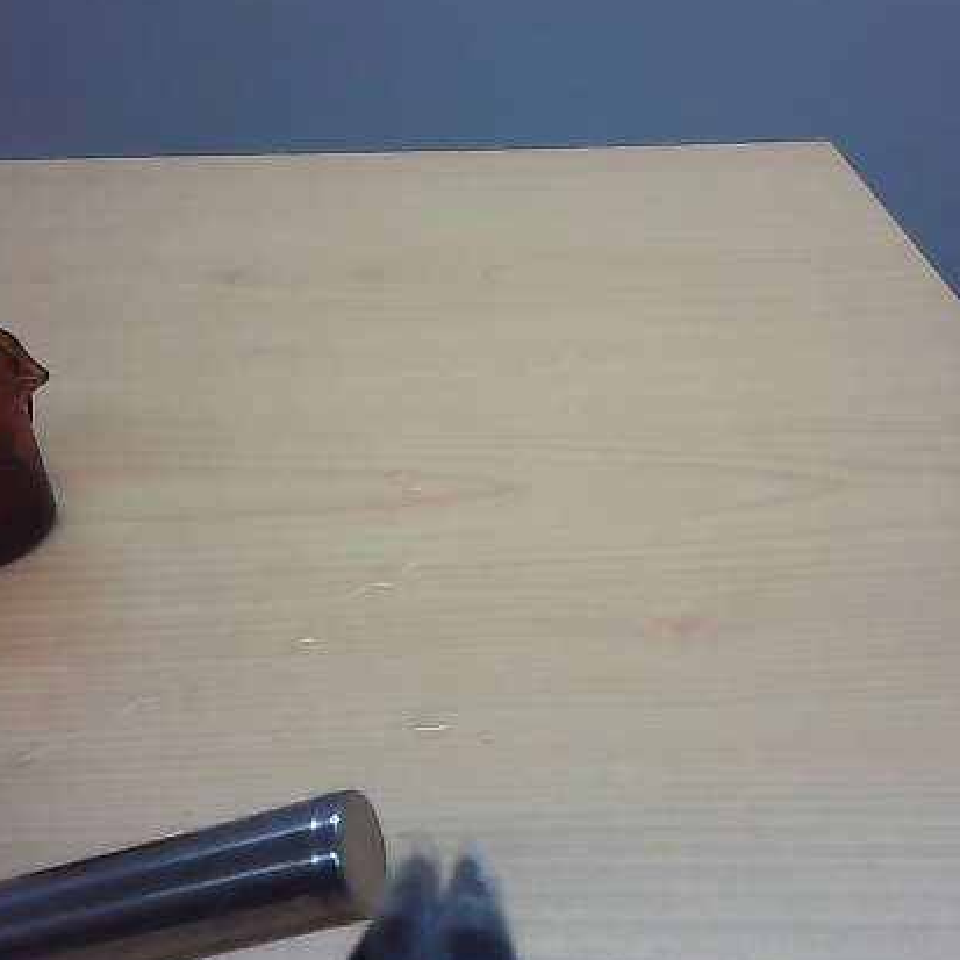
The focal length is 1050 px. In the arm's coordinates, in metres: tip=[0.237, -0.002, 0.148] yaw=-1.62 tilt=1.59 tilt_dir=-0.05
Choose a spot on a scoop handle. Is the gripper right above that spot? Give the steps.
Scoop handle: pixel (115, 900)
Spot straight below the gripper: below the picture
Gap right in the picture: about -0.057 m
Gap up in the picture: about 0.038 m
Picture right, in the arm's axes = (cos(yaw), sin(yaw)) = (cos(-1.62), sin(-1.62)) = (-0.049, -0.999)
Picture up, in the arm's axes = (-sin(yaw), cos(yaw)) = (0.999, -0.049)
Move = gap right * picture right + gap up * picture up = -0.057 * (-0.049, -0.999) + 0.038 * (0.999, -0.049) = (0.041, 0.055) m
Goal = tip + move = (0.237, -0.002) + (0.041, 0.055) = (0.278, 0.053) m
Distance to move = sqrt(0.041^2 + 0.055^2) = 0.069 m
Lined up (within 0.02 m)? 0.069 >= 0.02, so no
